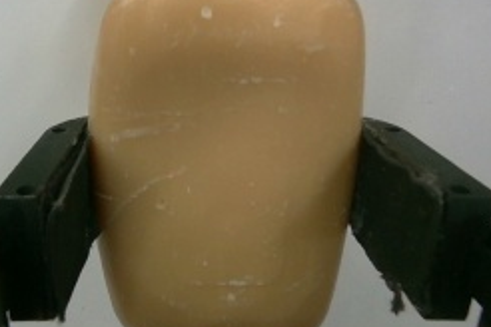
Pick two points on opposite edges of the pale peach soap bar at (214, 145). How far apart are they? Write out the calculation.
True span ≈ 5.3 cm
Opposite edges: (92, 145), (356, 145)
Apparent span = 356 - 92 = 264 px
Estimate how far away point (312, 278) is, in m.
0.086
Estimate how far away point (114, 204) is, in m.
0.086
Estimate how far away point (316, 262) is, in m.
0.086
